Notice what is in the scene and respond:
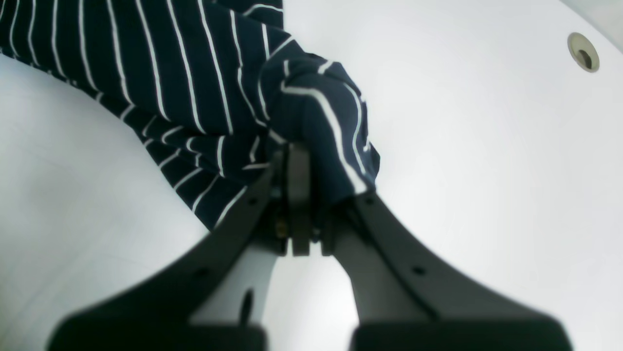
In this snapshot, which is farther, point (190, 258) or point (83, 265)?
point (83, 265)

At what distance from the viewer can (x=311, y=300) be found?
0.247 metres

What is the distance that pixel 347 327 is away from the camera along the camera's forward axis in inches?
9.71

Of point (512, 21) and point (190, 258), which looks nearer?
point (190, 258)

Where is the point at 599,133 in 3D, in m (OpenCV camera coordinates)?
(0.382, -0.057, 0.348)

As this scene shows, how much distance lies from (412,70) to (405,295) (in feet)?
1.051

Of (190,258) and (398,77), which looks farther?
(398,77)

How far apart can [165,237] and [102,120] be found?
0.126 metres

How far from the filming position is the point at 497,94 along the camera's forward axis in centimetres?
33.3

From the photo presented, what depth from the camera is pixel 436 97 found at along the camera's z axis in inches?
12.42

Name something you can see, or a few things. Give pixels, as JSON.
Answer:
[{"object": "T-shirt", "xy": [316, 122]}]

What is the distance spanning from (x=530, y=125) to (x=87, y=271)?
1.625 feet

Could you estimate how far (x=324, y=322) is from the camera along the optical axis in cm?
24.5

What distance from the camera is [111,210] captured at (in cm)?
23.5

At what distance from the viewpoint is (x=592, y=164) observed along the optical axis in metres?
0.335

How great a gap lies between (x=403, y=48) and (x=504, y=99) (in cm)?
14.5

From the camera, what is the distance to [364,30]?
0.320 m

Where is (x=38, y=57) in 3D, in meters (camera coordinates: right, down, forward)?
(-0.235, -0.102, 0.224)
